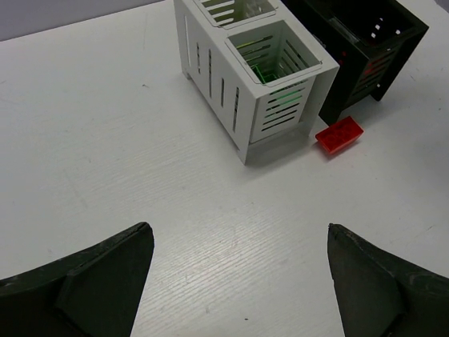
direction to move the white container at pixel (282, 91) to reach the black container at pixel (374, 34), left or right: right
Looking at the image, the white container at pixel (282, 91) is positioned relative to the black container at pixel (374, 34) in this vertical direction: down.
